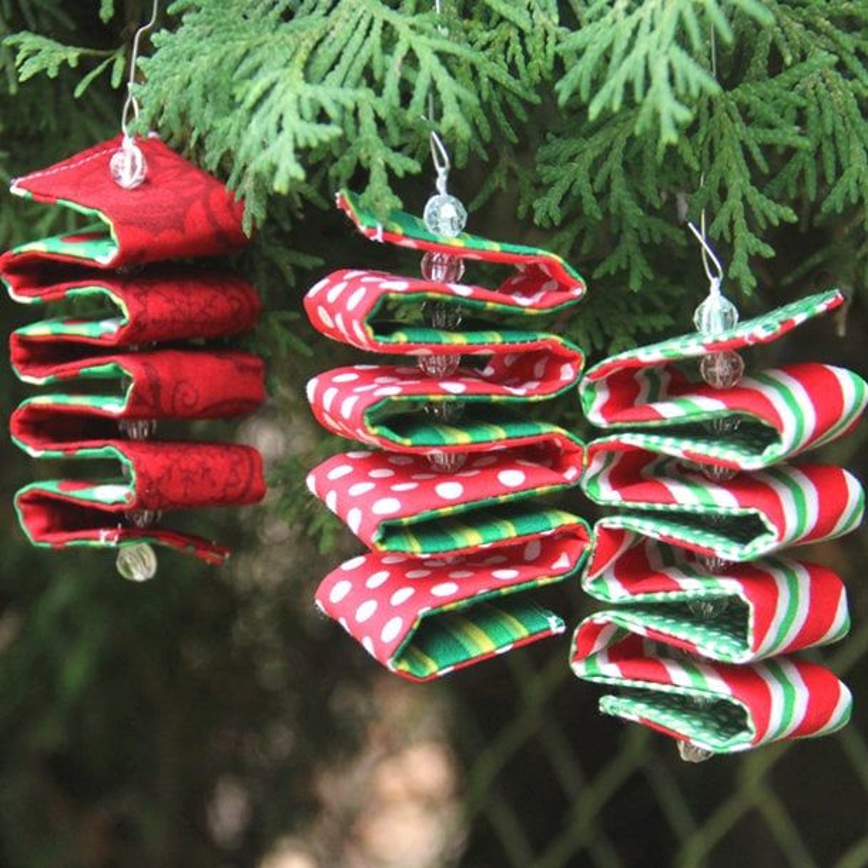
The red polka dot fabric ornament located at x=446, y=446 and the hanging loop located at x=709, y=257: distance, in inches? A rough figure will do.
4 inches.

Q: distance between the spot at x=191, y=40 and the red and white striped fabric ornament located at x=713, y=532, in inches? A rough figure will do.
5 inches.

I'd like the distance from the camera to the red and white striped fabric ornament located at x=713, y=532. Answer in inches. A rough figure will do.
17 inches.

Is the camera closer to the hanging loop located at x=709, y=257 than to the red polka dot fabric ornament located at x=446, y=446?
No.

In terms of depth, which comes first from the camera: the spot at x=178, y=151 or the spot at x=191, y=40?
The spot at x=191, y=40.

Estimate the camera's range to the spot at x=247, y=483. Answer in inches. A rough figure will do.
20 inches.

